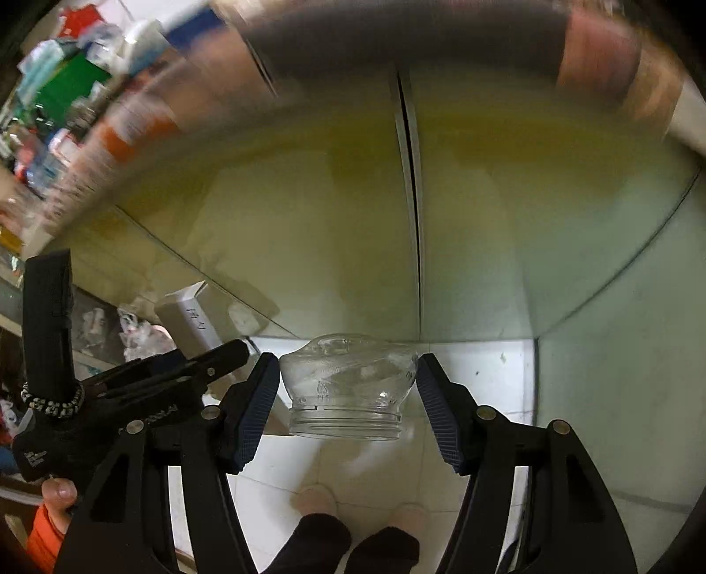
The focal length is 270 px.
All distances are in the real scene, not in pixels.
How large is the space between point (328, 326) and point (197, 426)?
48.3 cm

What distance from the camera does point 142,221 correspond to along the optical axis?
0.709 feet

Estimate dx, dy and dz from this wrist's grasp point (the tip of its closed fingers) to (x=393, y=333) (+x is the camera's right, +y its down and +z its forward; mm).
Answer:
(100, 49, 434)

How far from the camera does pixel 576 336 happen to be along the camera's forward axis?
0.385 m

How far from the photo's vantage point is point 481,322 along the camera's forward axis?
45.7 cm

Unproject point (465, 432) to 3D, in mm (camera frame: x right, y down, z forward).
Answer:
(35, 41, 66)

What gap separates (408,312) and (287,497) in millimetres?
672

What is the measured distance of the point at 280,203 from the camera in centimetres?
19.9

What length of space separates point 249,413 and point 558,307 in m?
0.470

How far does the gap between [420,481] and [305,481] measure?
326mm

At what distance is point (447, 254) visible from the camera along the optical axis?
0.812 ft

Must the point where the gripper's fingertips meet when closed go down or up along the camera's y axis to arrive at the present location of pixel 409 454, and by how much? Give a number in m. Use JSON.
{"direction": "down", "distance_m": 0.390}

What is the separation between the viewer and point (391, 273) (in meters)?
0.298

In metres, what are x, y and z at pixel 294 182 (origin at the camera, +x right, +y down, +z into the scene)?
(-0.035, -0.076, 0.176)

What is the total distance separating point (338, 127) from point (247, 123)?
0.050 metres

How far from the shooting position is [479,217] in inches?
7.40

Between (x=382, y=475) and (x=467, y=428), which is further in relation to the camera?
(x=382, y=475)

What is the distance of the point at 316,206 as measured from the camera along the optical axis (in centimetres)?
20.0

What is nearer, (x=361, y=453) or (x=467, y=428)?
(x=467, y=428)

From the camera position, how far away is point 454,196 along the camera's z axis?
0.567 feet

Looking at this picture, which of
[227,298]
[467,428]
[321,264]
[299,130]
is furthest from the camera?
[227,298]

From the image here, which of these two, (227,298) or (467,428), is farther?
(227,298)

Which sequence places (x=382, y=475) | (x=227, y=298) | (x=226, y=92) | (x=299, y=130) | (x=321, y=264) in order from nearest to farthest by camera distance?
1. (x=226, y=92)
2. (x=299, y=130)
3. (x=321, y=264)
4. (x=227, y=298)
5. (x=382, y=475)

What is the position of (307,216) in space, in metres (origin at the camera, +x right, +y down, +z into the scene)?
(-0.030, -0.062, 0.213)

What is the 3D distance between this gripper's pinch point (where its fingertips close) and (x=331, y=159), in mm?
120

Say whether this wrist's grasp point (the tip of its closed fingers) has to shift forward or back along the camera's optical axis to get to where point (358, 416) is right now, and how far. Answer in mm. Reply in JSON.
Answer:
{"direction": "back", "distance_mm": 32}

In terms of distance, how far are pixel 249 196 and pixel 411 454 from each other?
699 millimetres
